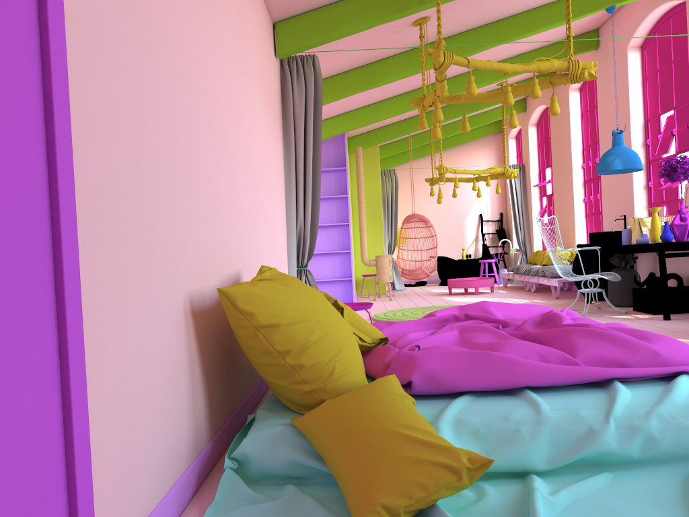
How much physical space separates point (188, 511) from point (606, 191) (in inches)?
342

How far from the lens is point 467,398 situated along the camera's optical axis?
250 cm

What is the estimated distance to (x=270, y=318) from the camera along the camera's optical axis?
7.70ft

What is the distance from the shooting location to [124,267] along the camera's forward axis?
5.58ft

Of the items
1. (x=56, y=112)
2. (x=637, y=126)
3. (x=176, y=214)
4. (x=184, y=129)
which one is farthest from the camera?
(x=637, y=126)

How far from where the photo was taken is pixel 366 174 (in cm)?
1228

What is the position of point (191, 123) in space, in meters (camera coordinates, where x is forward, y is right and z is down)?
(2.47, -0.63, -0.59)

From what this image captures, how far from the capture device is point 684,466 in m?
2.20

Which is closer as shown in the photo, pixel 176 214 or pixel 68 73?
pixel 68 73

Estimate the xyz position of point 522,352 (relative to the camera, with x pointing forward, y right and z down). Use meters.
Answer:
(2.64, 0.79, 0.38)

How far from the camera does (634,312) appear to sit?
7.12m

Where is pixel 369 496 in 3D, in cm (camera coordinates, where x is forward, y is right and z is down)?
(181, 8, 70)

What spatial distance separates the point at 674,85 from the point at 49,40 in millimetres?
8004

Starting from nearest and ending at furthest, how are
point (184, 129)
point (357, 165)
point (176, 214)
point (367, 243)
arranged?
point (176, 214) < point (184, 129) < point (357, 165) < point (367, 243)

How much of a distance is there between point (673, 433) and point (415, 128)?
9622mm

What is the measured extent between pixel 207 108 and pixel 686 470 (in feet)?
8.07

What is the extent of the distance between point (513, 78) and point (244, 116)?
833cm

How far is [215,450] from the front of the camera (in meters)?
2.54

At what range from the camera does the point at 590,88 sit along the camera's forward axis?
10.1m

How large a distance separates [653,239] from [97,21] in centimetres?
639

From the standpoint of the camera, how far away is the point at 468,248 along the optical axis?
15.5m

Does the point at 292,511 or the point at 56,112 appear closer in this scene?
the point at 56,112

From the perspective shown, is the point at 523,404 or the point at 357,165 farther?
the point at 357,165
